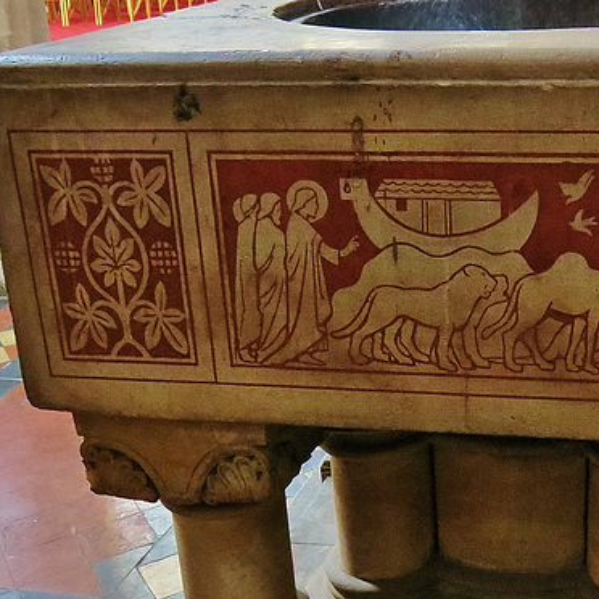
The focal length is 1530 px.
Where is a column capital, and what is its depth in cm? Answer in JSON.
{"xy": [190, 459], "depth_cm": 148.6}
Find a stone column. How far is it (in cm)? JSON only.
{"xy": [221, 561], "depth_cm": 157.0}
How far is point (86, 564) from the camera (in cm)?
208.9
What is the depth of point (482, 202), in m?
1.32
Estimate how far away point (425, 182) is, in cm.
132.3
